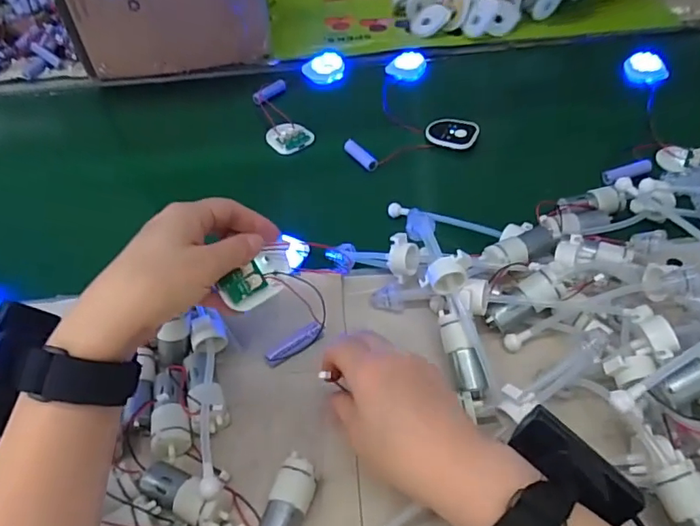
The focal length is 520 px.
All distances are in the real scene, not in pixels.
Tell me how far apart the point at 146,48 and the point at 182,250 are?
555 mm

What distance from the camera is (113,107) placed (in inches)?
32.20

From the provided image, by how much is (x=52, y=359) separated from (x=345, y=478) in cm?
20.0

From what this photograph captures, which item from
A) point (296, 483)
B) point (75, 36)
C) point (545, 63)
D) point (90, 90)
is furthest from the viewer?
point (545, 63)

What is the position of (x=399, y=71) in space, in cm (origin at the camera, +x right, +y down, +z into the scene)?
(7.0, -27.1, 74.2)

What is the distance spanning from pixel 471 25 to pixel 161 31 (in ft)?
1.445

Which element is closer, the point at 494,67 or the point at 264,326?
the point at 264,326

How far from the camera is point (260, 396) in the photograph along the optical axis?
40.7 centimetres

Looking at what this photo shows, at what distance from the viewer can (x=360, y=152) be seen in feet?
1.963

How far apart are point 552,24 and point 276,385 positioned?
2.275 feet

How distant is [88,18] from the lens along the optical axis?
2.247 ft

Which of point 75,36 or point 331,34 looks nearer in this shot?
point 75,36

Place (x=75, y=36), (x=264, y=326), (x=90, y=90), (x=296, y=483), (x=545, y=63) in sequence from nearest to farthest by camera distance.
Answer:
(x=296, y=483), (x=264, y=326), (x=75, y=36), (x=90, y=90), (x=545, y=63)

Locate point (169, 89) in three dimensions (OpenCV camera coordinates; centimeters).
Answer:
(-27.4, -26.3, 79.5)

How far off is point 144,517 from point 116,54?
62.8 cm

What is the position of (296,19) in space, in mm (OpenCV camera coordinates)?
(-93, -421, 905)

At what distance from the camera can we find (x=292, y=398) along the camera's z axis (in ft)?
1.324

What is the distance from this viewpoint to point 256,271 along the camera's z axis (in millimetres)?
355

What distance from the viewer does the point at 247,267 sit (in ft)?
1.162

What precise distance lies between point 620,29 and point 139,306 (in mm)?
806

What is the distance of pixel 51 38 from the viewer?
0.807 meters

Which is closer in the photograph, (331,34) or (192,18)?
(192,18)

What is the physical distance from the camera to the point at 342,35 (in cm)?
80.7
